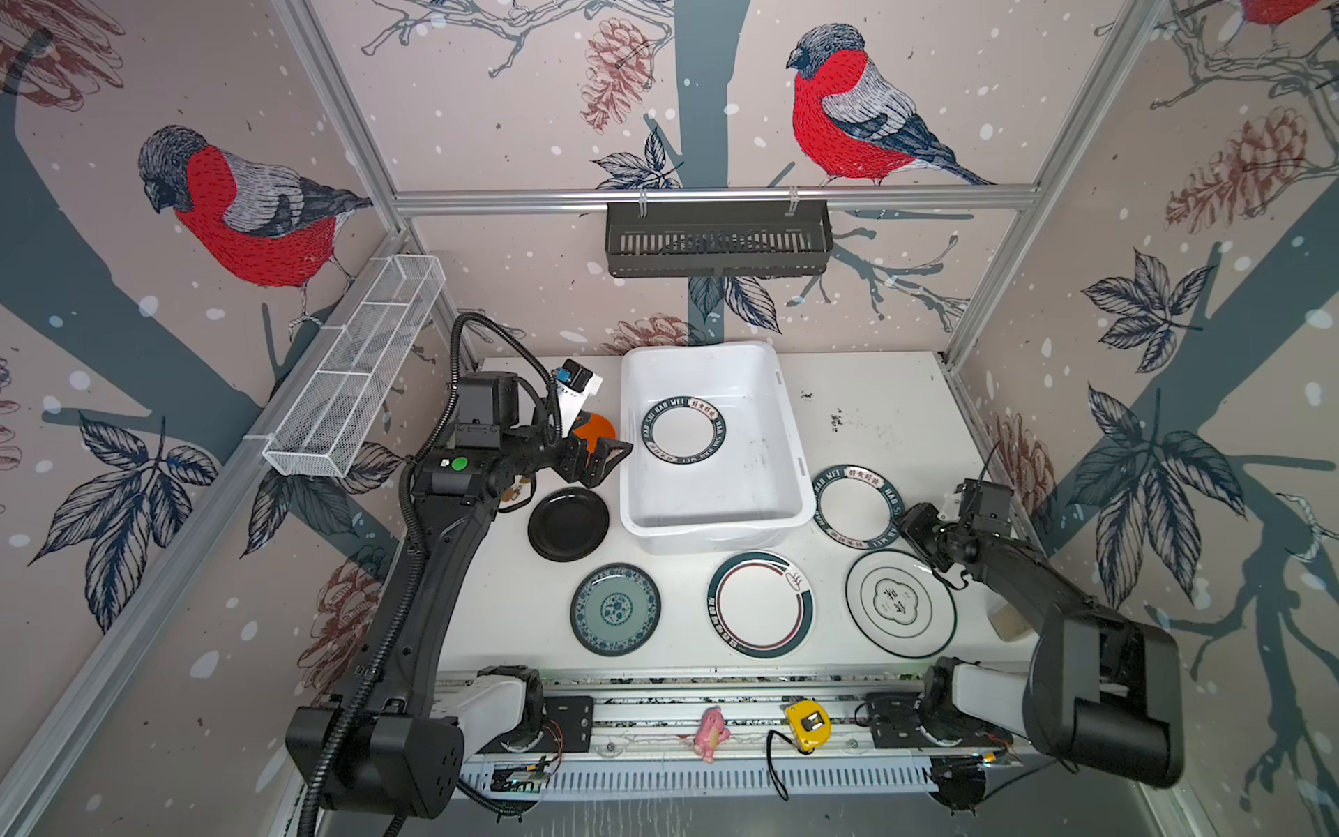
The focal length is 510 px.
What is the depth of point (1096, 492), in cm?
82.5
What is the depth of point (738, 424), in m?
1.100
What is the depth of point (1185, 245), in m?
0.661
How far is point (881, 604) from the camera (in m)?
0.855
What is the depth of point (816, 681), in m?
0.809
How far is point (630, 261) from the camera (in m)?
0.929
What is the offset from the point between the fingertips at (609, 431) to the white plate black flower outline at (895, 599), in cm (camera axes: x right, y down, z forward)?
46.8, 29.3, 12.4
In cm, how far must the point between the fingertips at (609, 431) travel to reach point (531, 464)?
15.0
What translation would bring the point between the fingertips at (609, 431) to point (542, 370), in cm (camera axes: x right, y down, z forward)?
-6.4, -8.1, -11.8
